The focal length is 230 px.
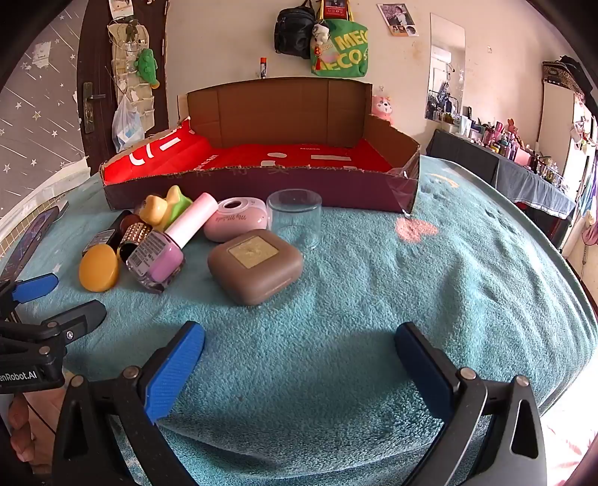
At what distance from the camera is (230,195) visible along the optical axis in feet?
0.67

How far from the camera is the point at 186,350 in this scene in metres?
0.08

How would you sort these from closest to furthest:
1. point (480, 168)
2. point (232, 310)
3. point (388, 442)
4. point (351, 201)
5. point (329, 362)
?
point (388, 442) → point (329, 362) → point (232, 310) → point (351, 201) → point (480, 168)

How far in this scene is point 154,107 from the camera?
3.181 feet

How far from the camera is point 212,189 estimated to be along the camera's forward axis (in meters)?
0.20

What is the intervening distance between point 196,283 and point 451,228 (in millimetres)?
227

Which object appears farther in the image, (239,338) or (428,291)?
(428,291)

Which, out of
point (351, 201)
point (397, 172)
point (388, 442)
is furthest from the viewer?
point (351, 201)

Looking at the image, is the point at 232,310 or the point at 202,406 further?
the point at 232,310

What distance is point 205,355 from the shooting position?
9.6 cm

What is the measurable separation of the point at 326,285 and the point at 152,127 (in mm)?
1525

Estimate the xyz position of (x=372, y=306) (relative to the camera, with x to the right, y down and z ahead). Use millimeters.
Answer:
(40, 26, 122)

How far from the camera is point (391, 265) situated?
0.490 feet

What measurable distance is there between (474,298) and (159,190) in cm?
29.2

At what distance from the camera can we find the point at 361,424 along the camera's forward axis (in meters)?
0.07

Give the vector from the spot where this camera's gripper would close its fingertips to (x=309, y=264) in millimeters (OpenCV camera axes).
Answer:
(5, -33, 19)

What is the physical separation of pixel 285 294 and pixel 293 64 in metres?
1.45

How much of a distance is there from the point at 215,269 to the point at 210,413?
0.259 ft

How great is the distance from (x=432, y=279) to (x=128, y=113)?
1.30 m

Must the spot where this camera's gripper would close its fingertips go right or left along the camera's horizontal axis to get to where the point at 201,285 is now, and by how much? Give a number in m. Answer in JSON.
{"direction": "left", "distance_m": 0.062}

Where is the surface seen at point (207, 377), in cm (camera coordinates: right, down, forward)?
(-4.1, 5.3, 8.7)

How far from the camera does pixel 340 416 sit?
0.08 metres

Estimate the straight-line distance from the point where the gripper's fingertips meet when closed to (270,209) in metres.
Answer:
0.07

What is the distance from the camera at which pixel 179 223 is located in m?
0.14

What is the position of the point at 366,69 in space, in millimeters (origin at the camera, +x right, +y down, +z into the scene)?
(379, -1075, 919)

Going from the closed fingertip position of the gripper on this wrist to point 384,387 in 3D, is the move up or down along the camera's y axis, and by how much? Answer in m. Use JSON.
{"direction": "down", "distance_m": 0.020}

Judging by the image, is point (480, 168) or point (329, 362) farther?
point (480, 168)
